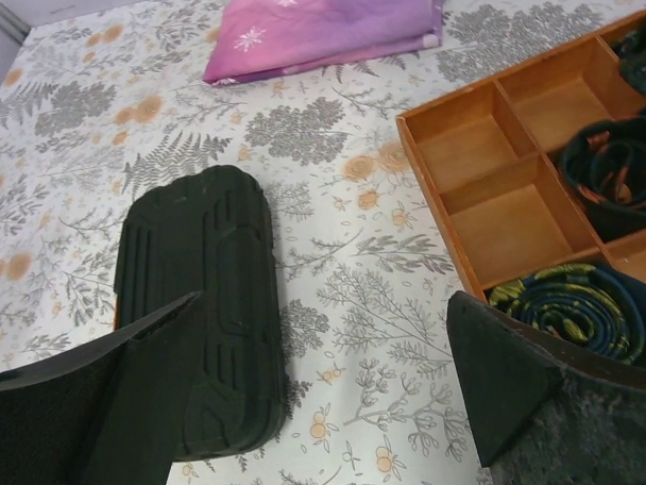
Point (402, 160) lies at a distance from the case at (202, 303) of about 0.303 m.
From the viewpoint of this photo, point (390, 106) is 0.434 m away.
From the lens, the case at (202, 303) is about 0.144 m away.
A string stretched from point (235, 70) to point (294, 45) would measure 0.081 m.
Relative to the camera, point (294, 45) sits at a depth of 0.475 m.
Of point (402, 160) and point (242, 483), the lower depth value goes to point (242, 483).
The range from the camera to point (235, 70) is 0.504 m.
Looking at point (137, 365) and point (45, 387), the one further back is point (137, 365).
